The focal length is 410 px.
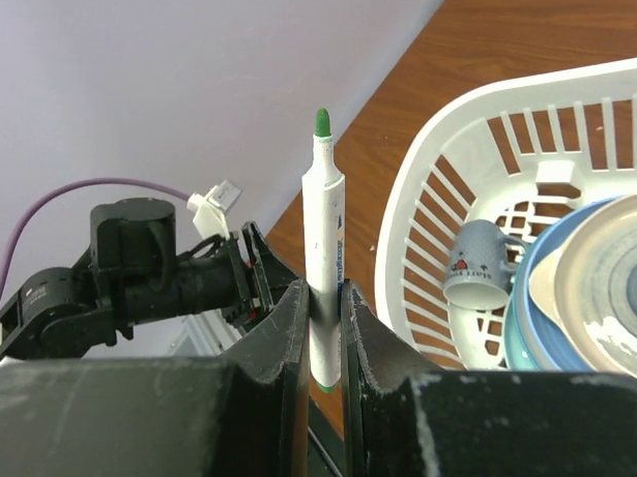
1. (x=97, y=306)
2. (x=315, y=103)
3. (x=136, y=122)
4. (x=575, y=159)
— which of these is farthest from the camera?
(x=315, y=103)

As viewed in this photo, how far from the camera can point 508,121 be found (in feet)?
1.342

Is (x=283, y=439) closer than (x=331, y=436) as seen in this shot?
Yes

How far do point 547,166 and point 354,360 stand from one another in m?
0.441

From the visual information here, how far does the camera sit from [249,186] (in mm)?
745

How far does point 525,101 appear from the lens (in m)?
0.383

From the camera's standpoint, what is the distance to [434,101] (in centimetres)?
65.2

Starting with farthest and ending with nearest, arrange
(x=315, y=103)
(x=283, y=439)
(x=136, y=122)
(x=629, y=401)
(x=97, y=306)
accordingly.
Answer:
(x=315, y=103) > (x=136, y=122) > (x=97, y=306) > (x=283, y=439) > (x=629, y=401)

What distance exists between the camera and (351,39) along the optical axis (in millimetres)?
720

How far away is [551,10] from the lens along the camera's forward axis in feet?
1.924

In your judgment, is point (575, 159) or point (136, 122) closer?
point (575, 159)

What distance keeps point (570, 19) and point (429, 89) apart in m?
0.213

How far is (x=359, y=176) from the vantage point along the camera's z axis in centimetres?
68.7

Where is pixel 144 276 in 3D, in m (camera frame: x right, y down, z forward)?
(-0.161, 0.036, 0.379)

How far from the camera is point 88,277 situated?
1.210 feet

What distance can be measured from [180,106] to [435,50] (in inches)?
17.30

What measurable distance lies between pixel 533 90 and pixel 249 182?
49.6 centimetres

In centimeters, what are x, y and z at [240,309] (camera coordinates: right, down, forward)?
(-8.0, 7.4, 42.1)

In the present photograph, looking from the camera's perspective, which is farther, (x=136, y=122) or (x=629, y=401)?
(x=136, y=122)

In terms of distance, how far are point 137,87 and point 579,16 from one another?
0.628 metres

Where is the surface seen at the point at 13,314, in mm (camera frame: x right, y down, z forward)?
(-262, 65, 353)

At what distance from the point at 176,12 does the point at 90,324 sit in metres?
0.439

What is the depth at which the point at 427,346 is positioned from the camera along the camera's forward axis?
14.85 inches
